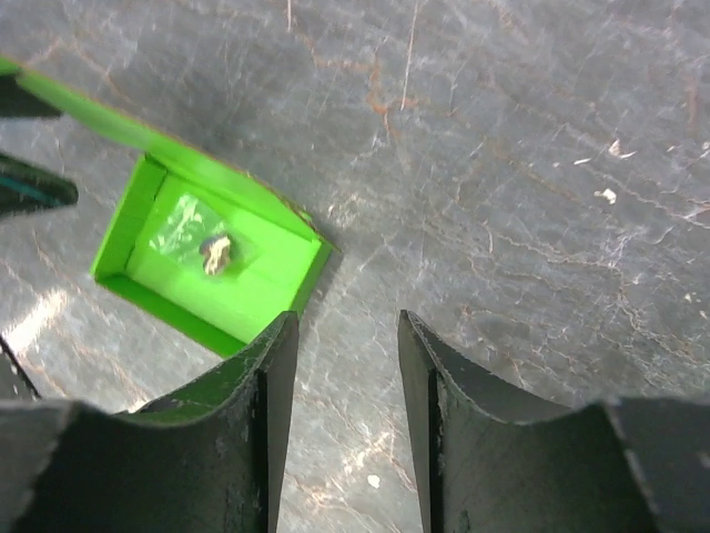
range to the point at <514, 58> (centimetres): 24
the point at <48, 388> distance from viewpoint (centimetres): 29
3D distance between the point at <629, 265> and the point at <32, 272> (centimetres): 38
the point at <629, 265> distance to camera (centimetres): 22
